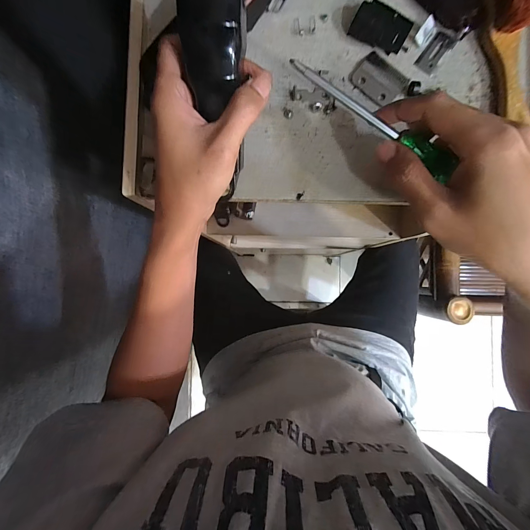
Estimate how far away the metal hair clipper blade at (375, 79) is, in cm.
27.2
